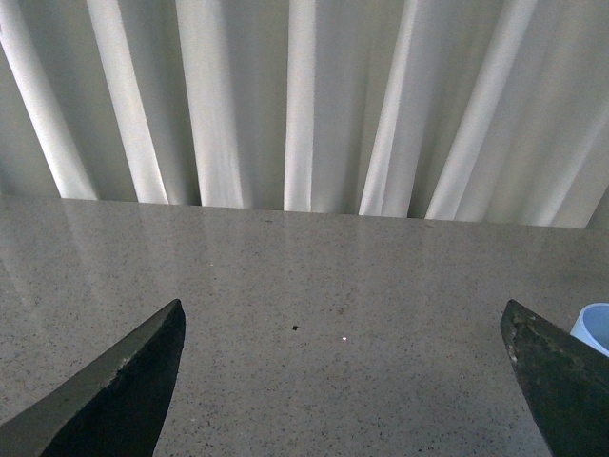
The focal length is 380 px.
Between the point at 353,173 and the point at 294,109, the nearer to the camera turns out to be the point at 294,109.
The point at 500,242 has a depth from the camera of 621 mm.
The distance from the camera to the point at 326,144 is 611 mm.
